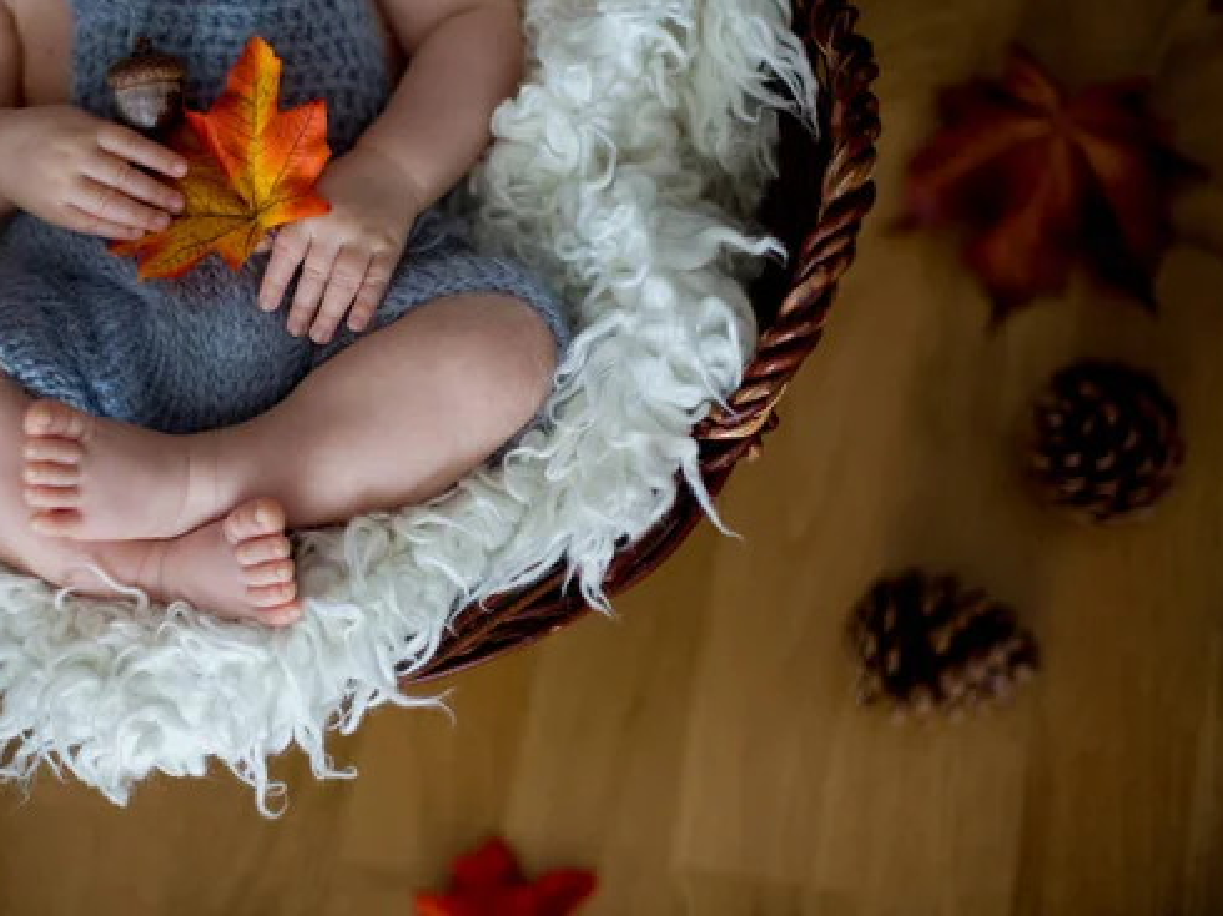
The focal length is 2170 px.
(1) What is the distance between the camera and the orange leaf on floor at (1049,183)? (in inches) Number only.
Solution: 34.5
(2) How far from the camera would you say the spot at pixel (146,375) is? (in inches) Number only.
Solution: 30.1
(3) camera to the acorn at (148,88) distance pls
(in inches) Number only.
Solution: 28.8
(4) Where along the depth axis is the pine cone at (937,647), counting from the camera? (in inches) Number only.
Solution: 33.5
